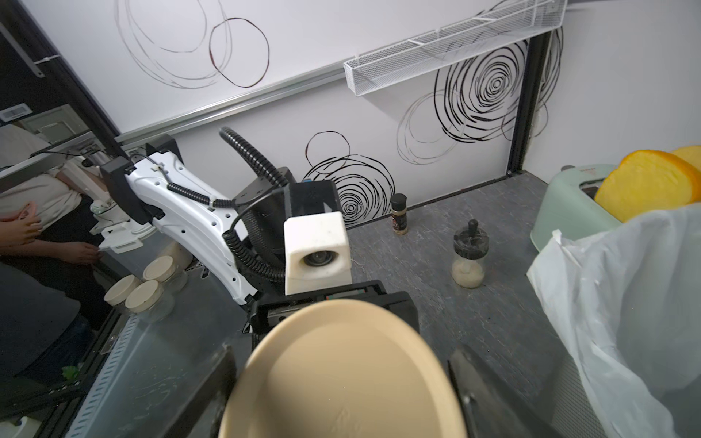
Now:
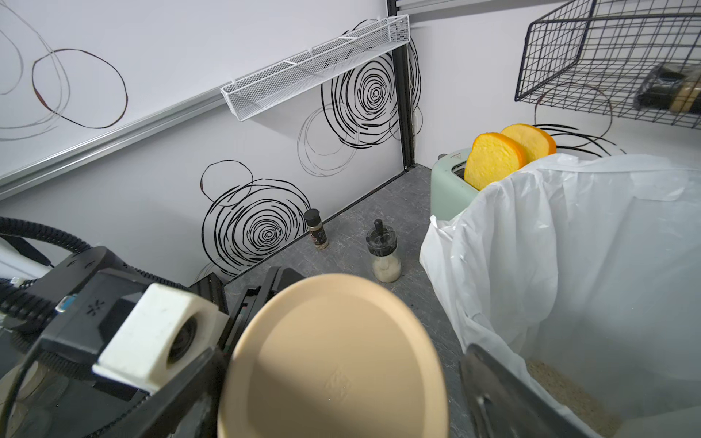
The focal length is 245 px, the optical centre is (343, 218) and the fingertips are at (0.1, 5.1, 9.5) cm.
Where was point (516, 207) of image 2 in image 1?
[682, 246]
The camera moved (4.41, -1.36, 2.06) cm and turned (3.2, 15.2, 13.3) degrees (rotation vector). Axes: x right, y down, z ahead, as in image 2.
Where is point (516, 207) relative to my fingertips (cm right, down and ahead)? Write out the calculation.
Same point in image 1: (682, 246)
Lens distortion: small
Corrected for the turn = (682, 246) rotated by (-3.2, -15.2, -13.3) degrees = (541, 198)
Shift in x = 541 − 516 = 25 px
Pixels from centre = 541 − 343 = 198 px
Depth = (focal length × move right − pixels from centre × move ahead) / shift = (245 × 4.41 − 198 × 2.06) / 25 = (1080.45 − 407.88) / 25 = 672.57 / 25 = 26.9 cm
Right of the camera = (x − centre x) × depth / focal length = (516 − 343) × 26.9 / 245 = 19.0 cm
Down from the camera = (y − centre y) × depth / focal length = (207 − 218) × 26.9 / 245 = -1.2 cm
From the fingertips = (right, down, depth) − fingertips = (19.0, -1.2, 26.9) − (0.1, 5.1, 9.5) = (18.9, -6.3, 17.4) cm
Between the fingers? no
